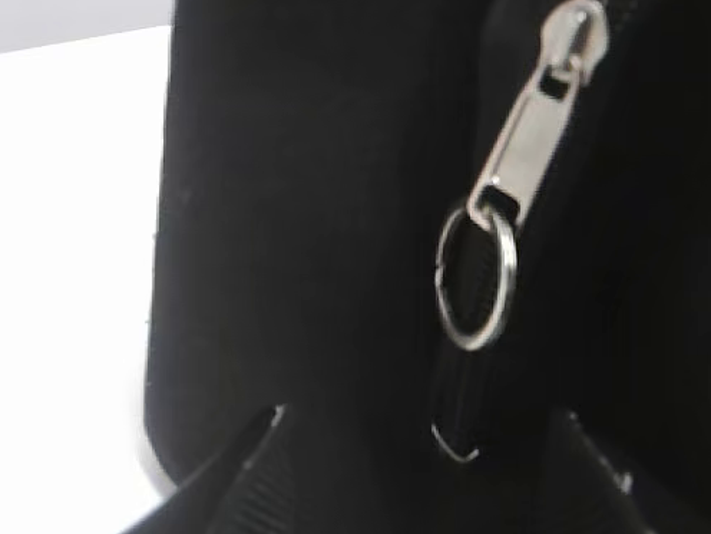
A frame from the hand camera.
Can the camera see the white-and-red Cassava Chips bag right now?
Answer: No
